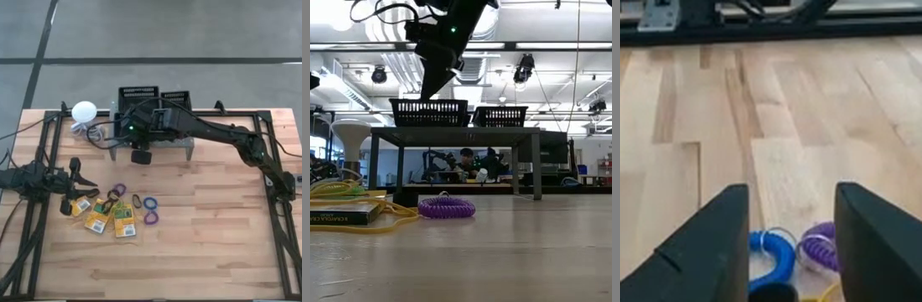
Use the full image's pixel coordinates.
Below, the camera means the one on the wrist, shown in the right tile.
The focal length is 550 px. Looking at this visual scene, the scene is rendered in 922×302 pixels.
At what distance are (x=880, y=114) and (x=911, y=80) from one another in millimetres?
102

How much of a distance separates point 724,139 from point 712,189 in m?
0.08

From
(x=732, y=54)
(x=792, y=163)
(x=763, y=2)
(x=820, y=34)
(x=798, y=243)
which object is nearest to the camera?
(x=798, y=243)

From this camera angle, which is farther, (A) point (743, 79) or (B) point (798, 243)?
(A) point (743, 79)

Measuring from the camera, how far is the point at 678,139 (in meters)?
0.49

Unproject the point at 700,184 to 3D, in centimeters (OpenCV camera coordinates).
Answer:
(-5.5, 2.5, 42.8)

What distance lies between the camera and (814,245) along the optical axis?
34.6 centimetres

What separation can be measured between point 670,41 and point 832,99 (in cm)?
27.2

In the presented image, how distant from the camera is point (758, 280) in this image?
32.0cm

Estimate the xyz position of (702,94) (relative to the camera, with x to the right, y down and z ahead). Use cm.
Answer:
(-7.4, -6.1, 58.3)

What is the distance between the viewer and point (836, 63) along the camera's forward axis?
668 mm

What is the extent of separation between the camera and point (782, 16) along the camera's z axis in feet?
2.50

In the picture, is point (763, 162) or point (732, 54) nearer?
point (763, 162)

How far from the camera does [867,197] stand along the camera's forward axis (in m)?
0.10

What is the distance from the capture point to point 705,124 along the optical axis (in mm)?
520

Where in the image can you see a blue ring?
(772, 251)

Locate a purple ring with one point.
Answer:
[819,245]

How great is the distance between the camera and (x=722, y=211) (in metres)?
0.09

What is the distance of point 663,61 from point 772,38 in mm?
159
